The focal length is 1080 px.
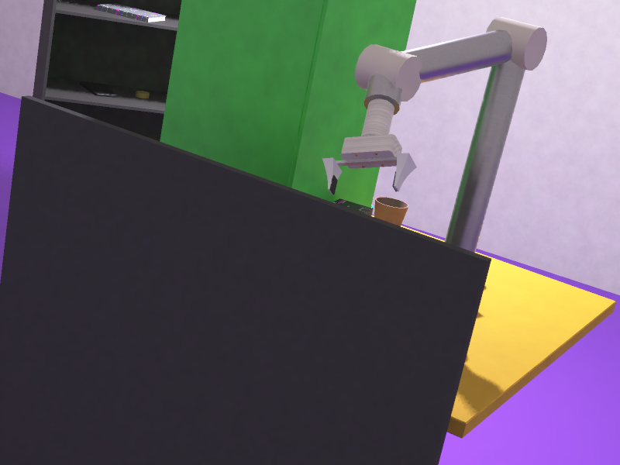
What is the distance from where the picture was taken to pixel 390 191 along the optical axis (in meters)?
5.520

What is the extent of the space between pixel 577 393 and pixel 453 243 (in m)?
2.072

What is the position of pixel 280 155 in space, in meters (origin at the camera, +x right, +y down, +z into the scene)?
(-0.056, -0.145, 2.030)

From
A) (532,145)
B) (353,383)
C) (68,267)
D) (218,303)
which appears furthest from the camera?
(532,145)

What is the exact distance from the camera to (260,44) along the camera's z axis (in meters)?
2.028

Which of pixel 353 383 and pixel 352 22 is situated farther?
pixel 352 22

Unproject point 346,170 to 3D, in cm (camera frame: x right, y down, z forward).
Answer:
(7.2, -12.3, 214.8)

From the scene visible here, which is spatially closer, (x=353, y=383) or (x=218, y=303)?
(x=353, y=383)

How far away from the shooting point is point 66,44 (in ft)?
11.335

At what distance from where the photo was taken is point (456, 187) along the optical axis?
210.86 inches

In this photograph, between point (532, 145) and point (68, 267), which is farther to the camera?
point (532, 145)

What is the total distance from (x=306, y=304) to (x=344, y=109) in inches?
19.33

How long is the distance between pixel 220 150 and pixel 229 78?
143 millimetres

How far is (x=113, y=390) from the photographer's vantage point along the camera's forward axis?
1.988 meters

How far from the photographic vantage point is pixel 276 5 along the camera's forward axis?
1994 mm

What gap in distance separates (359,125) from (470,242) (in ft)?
1.088

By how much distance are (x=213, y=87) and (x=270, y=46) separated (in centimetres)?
16.8

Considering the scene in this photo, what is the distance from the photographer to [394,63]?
1.774 metres

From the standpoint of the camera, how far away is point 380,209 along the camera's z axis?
268.4 centimetres

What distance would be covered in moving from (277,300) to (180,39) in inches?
26.15

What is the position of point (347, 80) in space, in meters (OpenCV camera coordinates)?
(0.071, -0.289, 2.048)

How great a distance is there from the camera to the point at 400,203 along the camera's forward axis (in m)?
2.742

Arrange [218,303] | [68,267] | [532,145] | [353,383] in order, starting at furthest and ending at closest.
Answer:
1. [532,145]
2. [68,267]
3. [218,303]
4. [353,383]
